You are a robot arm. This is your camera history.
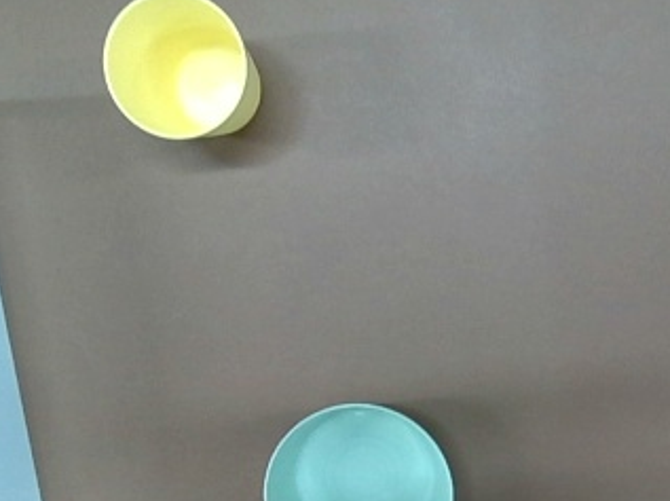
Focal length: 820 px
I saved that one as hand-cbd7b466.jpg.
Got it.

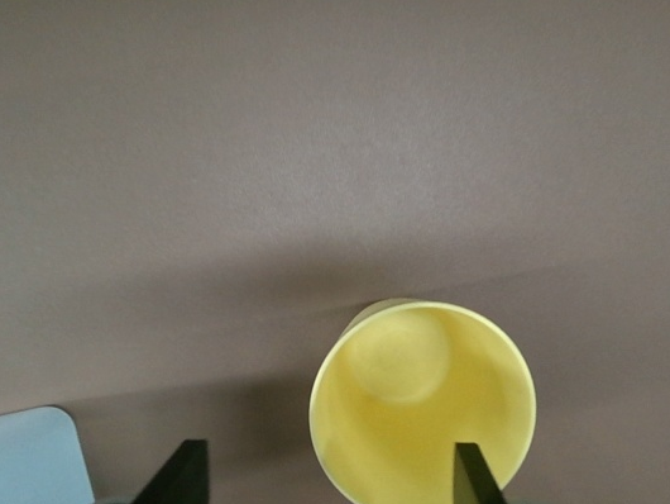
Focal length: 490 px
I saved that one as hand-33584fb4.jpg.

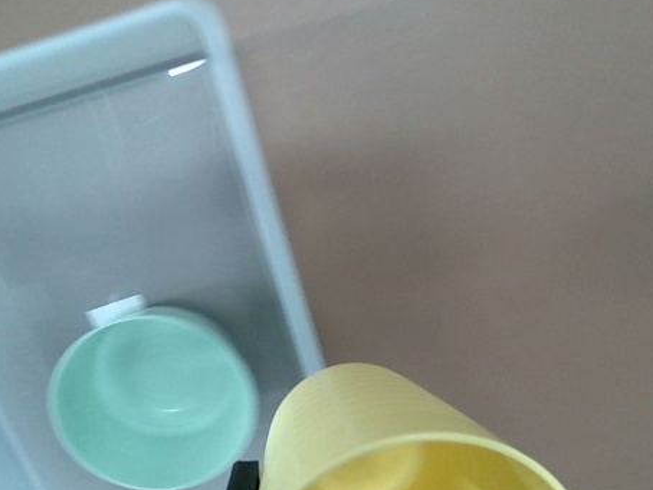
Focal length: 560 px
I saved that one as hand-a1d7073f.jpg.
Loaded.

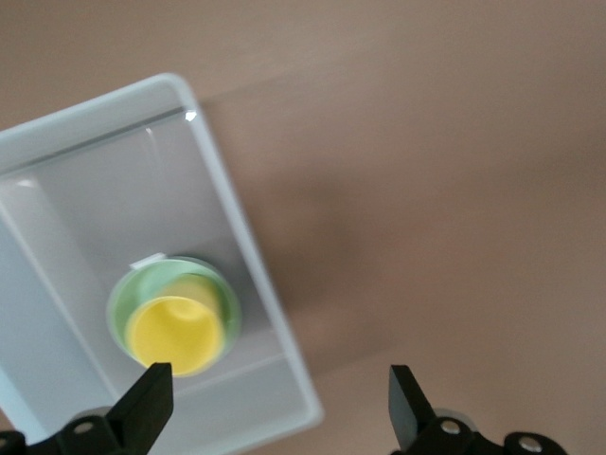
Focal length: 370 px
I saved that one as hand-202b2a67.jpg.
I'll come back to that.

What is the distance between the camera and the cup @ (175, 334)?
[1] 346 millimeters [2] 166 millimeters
1
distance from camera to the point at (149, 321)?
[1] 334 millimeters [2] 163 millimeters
1
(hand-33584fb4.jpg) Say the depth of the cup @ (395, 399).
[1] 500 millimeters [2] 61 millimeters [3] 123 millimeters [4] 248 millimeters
4
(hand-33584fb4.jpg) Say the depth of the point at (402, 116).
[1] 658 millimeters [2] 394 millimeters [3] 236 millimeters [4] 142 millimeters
3
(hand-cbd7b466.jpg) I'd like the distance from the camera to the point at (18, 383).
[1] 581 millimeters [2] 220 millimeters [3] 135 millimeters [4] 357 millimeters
1
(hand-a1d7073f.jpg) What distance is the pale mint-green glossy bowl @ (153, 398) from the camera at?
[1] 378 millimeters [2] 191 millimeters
1
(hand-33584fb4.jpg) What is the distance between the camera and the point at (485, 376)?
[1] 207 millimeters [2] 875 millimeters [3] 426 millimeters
1
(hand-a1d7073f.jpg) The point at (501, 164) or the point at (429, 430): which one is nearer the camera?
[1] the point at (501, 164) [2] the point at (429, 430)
2
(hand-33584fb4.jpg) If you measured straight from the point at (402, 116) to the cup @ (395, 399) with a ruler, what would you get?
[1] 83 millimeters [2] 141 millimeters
2
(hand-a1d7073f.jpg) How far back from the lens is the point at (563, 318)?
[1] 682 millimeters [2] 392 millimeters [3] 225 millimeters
2
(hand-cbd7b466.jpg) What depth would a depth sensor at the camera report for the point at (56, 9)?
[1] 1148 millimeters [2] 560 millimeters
2
